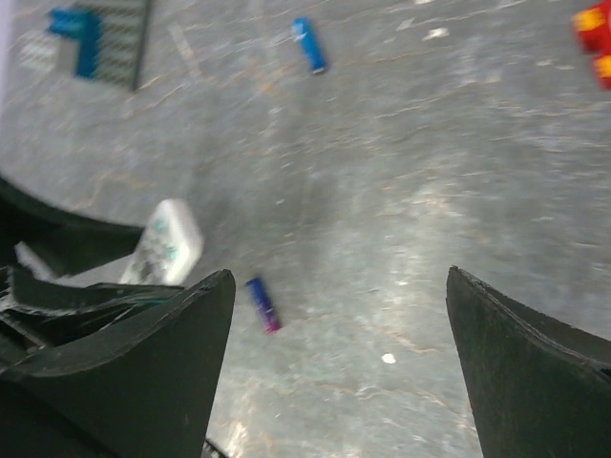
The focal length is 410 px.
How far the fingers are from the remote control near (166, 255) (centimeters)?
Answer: 17.4
